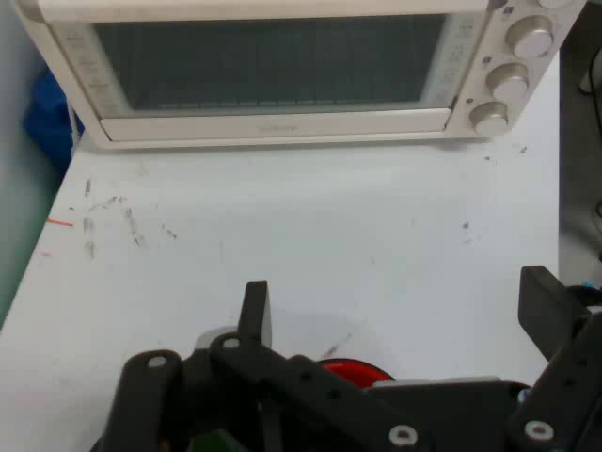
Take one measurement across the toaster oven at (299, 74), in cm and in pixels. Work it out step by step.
Real span ~ 49.8 cm
Edge pixels: (54, 74), (543, 74)
Apparent span = 543 - 54 = 489 px
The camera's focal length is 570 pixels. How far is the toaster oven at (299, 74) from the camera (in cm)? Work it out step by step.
Distance = focal length * real span / apparent span = 570 * 49.8 / 489 = 58.0 cm
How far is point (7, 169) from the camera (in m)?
0.69
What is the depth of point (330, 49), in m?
0.56
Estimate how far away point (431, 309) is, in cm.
63.6
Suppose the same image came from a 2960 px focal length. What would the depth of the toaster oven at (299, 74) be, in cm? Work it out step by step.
Distance = focal length * real span / apparent span = 2960 * 49.8 / 489 = 301.4 cm
